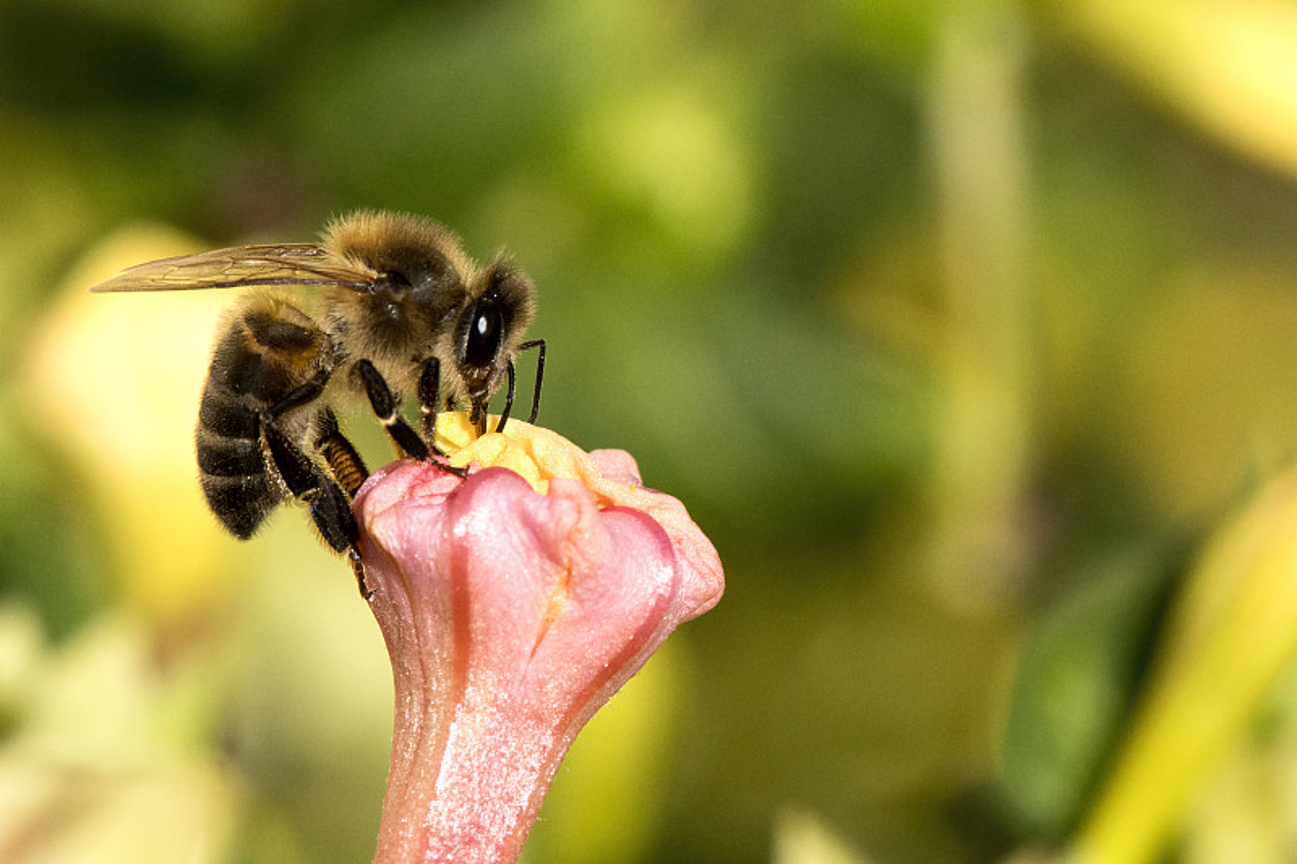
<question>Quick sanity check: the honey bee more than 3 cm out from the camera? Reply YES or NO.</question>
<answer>YES</answer>
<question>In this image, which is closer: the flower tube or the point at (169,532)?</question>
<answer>flower tube</answer>
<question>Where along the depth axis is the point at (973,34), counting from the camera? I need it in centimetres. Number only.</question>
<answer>12.4</answer>
